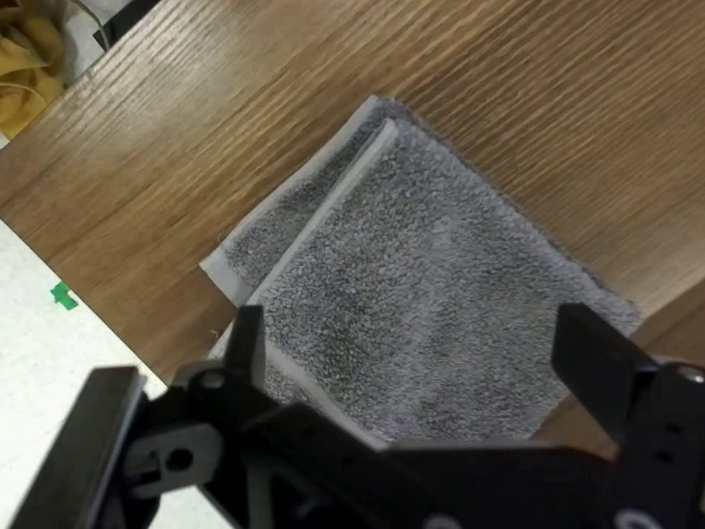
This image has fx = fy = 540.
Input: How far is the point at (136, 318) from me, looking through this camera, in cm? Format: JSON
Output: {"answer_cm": 27.5}
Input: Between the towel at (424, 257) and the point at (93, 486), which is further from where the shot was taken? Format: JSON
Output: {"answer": "towel at (424, 257)"}
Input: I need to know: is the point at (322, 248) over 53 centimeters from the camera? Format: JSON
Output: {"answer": false}
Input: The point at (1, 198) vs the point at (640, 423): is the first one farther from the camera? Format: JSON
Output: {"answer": true}
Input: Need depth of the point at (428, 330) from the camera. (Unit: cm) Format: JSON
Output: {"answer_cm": 24.9}
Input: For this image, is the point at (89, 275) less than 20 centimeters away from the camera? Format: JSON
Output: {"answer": false}
